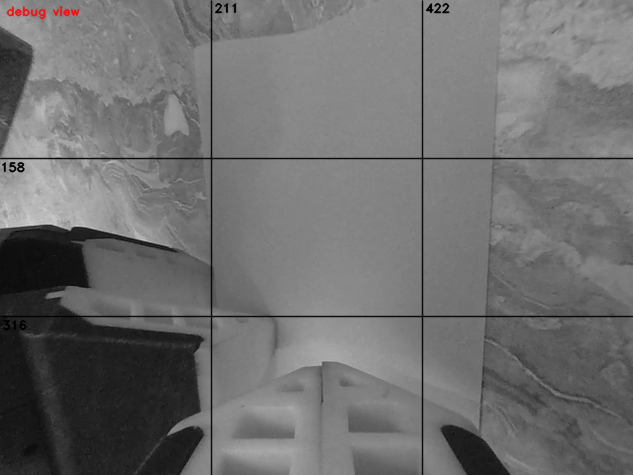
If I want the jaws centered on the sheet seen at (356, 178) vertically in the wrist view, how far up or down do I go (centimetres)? 4 centimeters up.
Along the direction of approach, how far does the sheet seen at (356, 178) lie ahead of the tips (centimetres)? About 3 centimeters.
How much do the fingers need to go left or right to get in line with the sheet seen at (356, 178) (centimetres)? 1 centimeter right.
